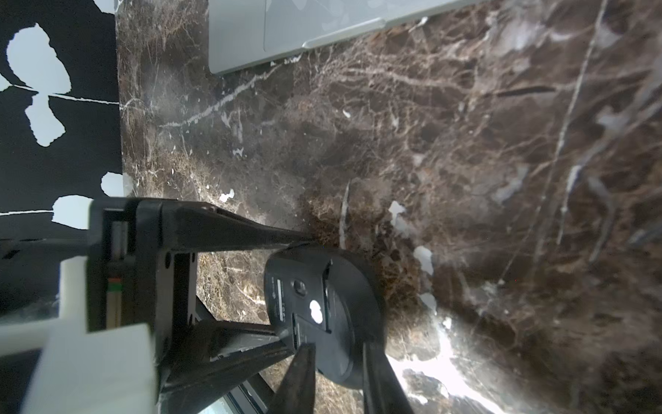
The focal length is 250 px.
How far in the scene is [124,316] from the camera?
0.109 meters

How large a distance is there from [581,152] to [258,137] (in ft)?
0.615

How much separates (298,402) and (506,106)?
0.114 metres

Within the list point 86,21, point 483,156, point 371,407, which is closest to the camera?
point 371,407

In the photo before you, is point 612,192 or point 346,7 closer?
point 612,192

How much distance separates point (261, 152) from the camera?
0.656 ft

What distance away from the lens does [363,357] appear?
0.286 feet

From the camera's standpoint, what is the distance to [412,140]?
0.117 meters

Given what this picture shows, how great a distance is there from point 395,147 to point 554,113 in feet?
0.196

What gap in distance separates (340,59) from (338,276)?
111mm

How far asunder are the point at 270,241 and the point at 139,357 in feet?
0.265

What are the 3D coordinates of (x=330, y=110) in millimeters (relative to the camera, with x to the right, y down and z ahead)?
(0, -54, 150)

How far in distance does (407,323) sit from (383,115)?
10.0 cm

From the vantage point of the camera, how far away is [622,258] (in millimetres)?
75

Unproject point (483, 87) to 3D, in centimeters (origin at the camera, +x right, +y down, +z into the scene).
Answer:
(6.0, -4.4, 9.7)

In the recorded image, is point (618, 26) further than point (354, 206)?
No

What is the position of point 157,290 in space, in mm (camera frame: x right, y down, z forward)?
(-77, 35, 112)

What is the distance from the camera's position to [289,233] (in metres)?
0.150

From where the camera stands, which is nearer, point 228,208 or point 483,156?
point 483,156

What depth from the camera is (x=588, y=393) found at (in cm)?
8.2

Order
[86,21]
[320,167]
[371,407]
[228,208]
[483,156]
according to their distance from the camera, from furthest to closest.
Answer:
[86,21], [228,208], [320,167], [483,156], [371,407]

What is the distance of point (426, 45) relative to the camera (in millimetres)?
110

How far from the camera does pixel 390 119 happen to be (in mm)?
124
